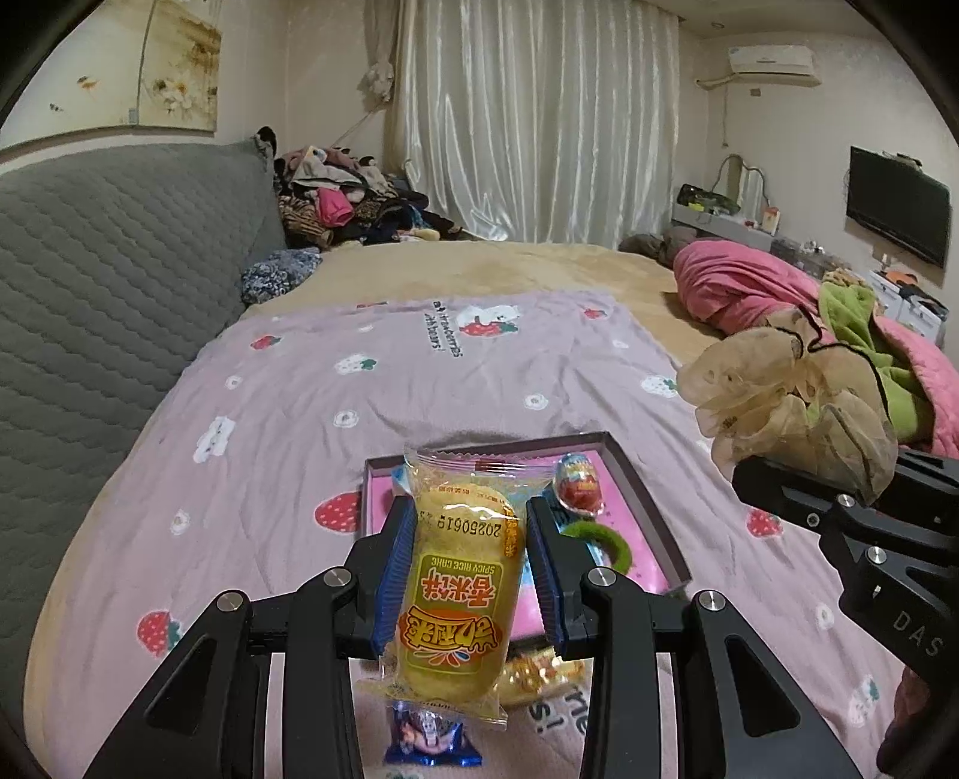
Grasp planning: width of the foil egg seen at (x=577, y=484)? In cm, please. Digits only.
4.8
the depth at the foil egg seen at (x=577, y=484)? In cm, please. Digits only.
37.1
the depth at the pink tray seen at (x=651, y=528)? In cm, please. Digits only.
35.9
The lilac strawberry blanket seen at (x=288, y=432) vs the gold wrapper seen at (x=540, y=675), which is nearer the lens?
gold wrapper
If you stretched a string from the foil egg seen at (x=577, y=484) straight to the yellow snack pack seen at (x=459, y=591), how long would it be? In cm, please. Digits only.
29.1
